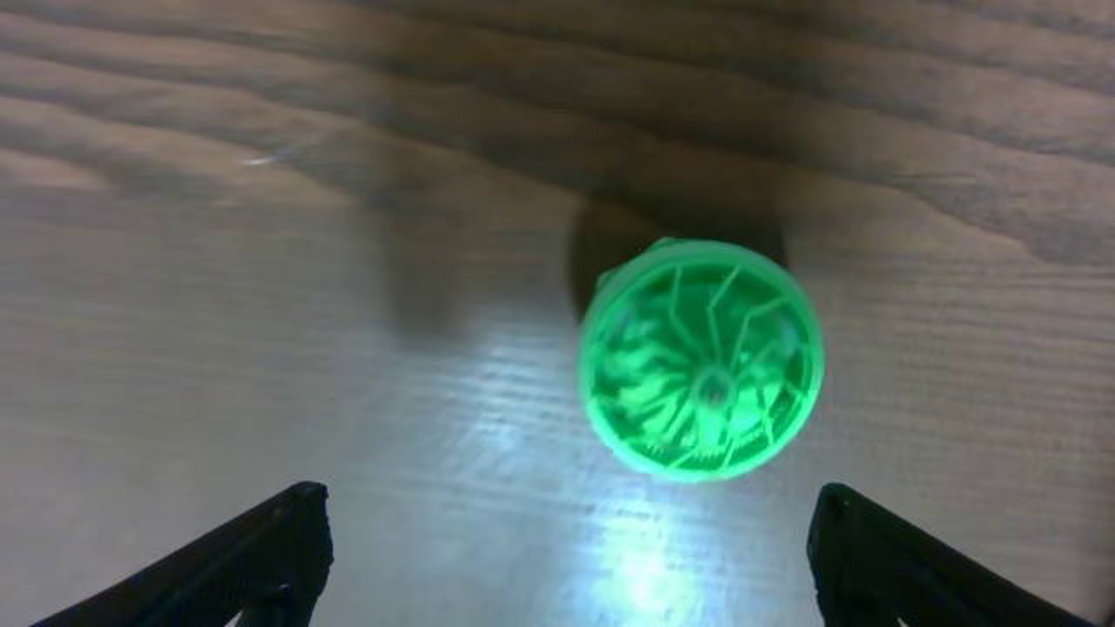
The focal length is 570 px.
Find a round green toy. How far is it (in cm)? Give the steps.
Location: (701, 359)
Opposite edges: (581, 360), (824, 360)
Size in pixels = 824 - 581 = 243 px
Actual size ≈ 5.0 cm
Depth = focal length × actual size / size in pixels = 570 × 5.0 / 243 = 11.7 cm
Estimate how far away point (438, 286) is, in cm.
14.0
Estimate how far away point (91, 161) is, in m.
0.136
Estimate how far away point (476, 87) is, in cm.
12.8
